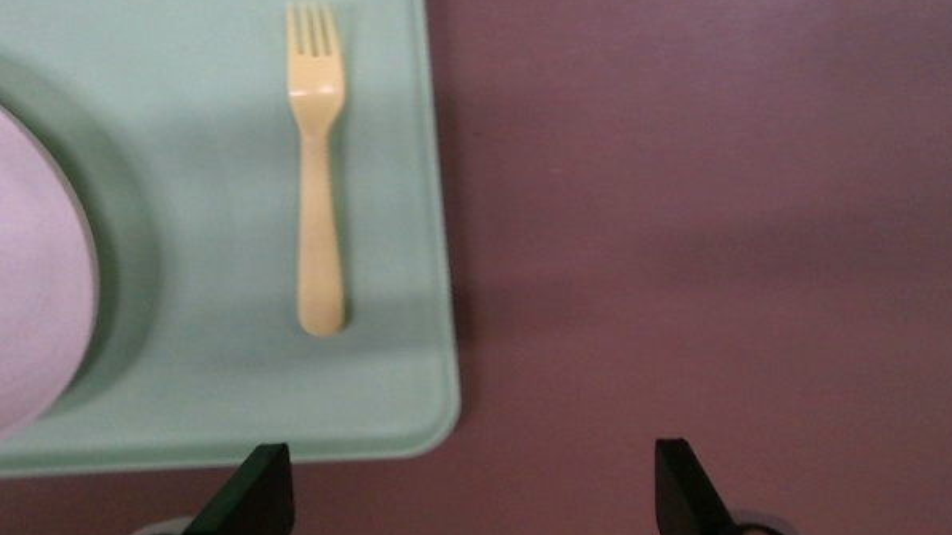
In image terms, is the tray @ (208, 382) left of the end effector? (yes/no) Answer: Yes.
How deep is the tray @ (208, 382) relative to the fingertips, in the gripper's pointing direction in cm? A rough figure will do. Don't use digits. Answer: Fifteen centimetres.
